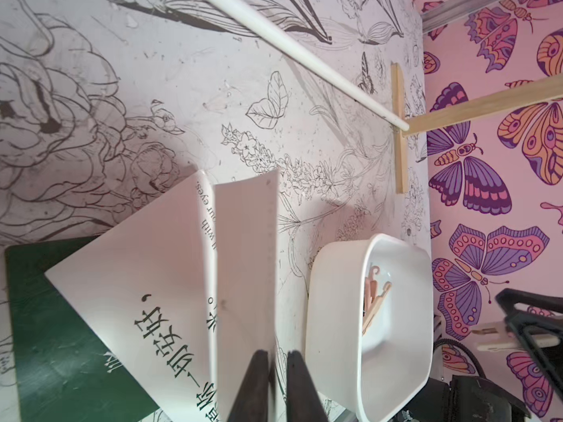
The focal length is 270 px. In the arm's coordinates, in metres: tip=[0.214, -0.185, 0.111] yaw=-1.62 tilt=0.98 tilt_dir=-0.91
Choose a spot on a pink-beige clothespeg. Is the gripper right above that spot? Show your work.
Pink-beige clothespeg: pixel (502, 345)
Spot straight below the gripper: (155, 315)
Gap right in the image ≈ 0.250 m
Gap up in the image ≈ -0.048 m
Image right, in the arm's axes = (cos(yaw), sin(yaw)) = (cos(-1.62), sin(-1.62)) = (-0.049, -0.999)
Image up, in the arm's axes = (-sin(yaw), cos(yaw)) = (0.999, -0.049)
Move = gap right × image right + gap up × image up = 0.250 × (-0.049, -0.999) + (-0.048) × (0.999, -0.049) = (-0.060, -0.247) m
New position = tip + move = (0.214, -0.185) + (-0.060, -0.247) = (0.154, -0.432) m
Length of the move = √((-0.060)² + (-0.247)²) = 0.254 m
Lined up (within 0.02 m)? 0.254 ≥ 0.02, so no
